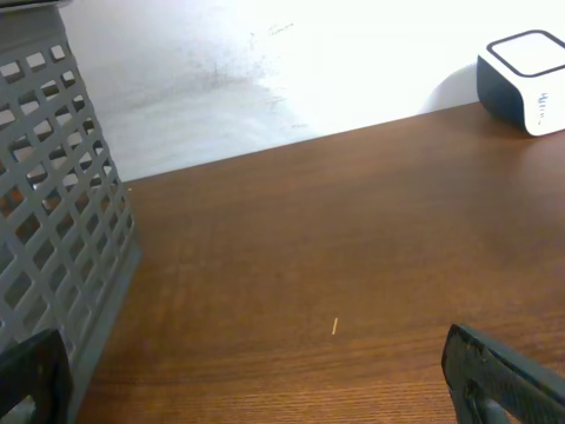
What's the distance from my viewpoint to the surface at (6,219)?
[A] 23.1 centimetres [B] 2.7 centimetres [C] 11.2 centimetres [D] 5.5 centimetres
A
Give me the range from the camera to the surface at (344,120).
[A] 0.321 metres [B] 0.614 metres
B
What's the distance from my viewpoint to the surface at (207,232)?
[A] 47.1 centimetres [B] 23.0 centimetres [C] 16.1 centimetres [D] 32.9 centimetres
A
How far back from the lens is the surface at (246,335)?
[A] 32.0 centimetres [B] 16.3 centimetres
A
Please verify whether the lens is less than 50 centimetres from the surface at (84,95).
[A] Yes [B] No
A
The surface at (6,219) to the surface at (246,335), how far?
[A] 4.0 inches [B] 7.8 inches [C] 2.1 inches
B
